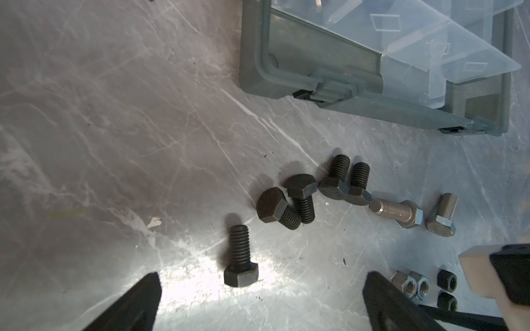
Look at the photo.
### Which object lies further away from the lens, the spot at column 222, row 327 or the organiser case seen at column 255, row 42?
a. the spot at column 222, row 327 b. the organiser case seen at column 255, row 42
a

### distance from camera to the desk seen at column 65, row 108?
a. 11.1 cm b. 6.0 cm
a

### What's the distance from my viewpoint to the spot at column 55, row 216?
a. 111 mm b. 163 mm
a

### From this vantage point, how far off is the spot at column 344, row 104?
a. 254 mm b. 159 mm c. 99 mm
b

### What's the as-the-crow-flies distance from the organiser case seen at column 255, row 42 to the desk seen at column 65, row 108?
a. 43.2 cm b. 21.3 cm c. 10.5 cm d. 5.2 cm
c

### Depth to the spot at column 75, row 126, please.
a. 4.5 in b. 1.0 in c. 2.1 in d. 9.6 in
a

